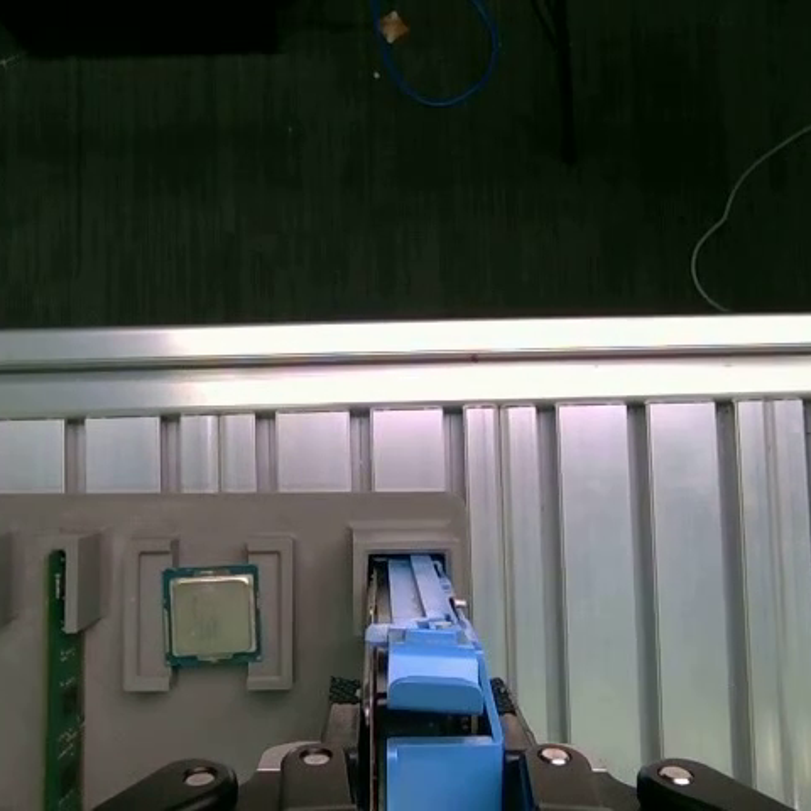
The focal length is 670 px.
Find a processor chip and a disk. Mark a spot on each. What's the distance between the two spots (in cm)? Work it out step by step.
Processor chip: at (213, 612), depth: about 25.5 cm
Disk: at (435, 686), depth: about 12.1 cm
Difference in the image plane: about 7.9 cm
Depth difference = 25.5 - 12.1 = 13.4 cm
Straight-line distance = sqrt(difference in the image plane^2 + depth difference^2) = sqrt(7.9^2 + 13.4^2) = 15.6 cm
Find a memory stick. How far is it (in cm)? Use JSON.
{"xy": [58, 674], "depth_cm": 24.5}
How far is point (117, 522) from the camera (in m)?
0.266
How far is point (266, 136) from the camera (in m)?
1.114
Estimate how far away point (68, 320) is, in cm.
109.0
